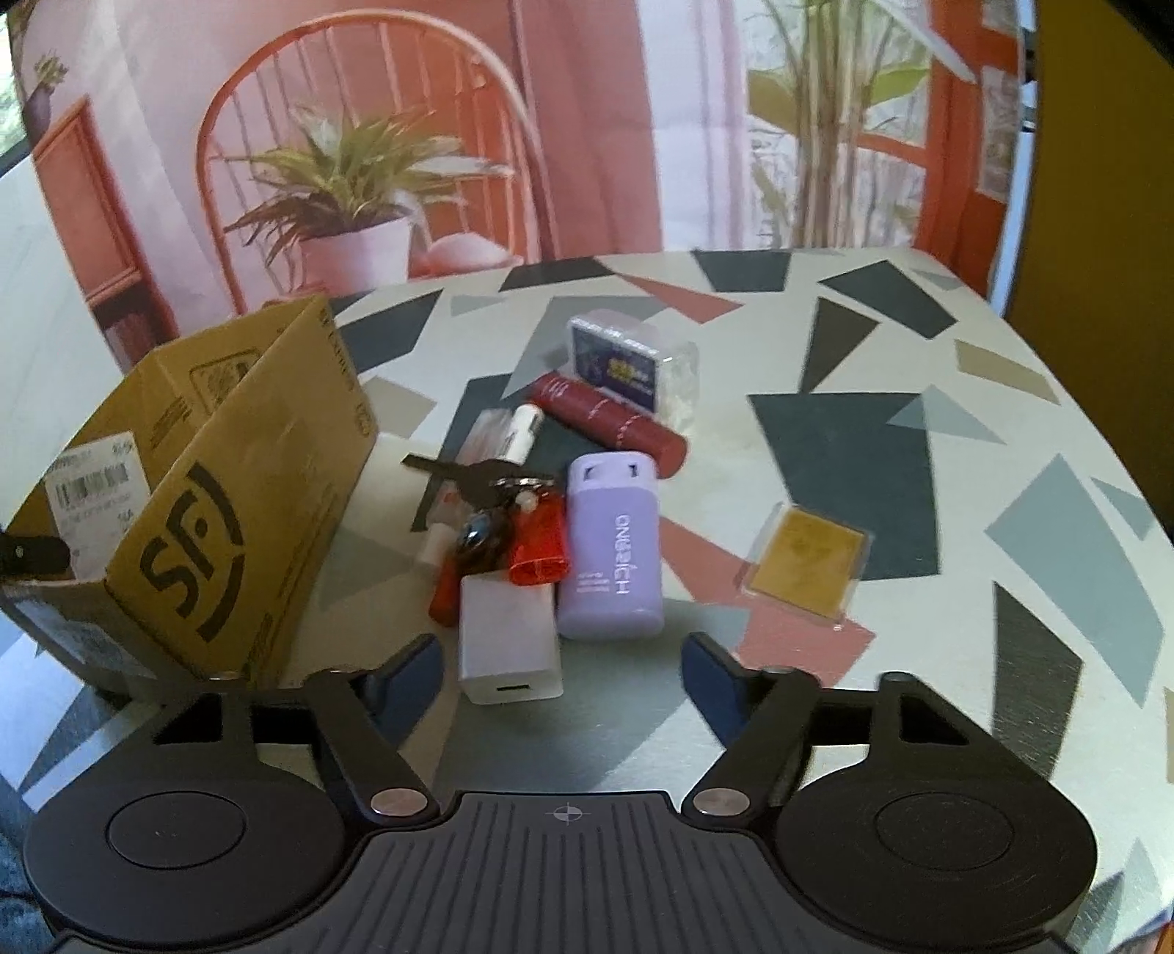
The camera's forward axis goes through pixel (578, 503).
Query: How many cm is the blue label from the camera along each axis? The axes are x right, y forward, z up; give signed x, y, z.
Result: (2.7, 29.4, 8.1)
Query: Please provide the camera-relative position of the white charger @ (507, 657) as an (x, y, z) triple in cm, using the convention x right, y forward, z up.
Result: (-1.9, 19.3, -5.2)
